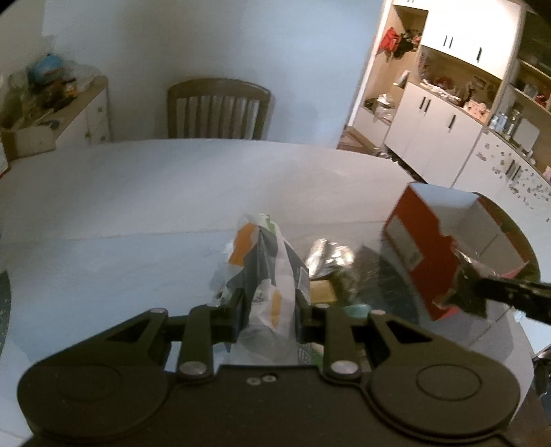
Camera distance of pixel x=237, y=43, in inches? About 35.6 inches
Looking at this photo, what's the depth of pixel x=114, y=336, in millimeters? About 70 millimeters
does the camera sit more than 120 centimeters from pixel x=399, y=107 Yes
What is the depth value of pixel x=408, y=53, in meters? About 2.086 meters
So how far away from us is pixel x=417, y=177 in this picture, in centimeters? About 221.1 centimeters
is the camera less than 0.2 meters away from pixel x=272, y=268 Yes
